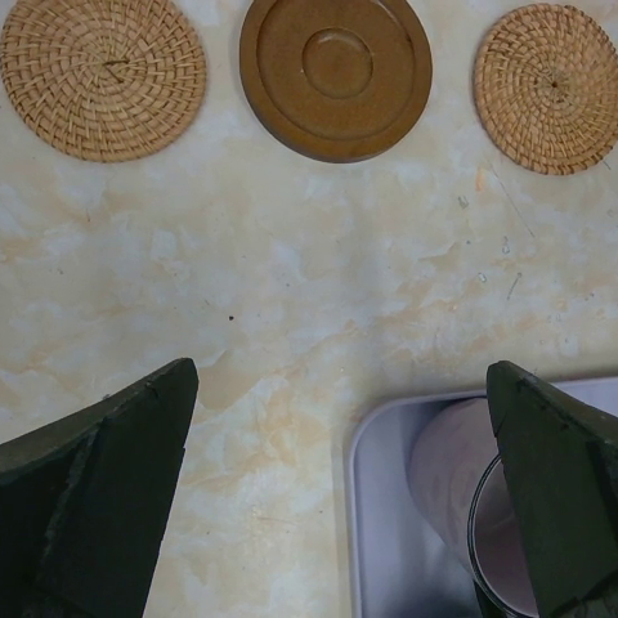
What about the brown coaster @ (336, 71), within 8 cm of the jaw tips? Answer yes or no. No.
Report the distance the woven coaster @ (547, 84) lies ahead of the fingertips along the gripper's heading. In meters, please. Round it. 0.23
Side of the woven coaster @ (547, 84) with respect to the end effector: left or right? right
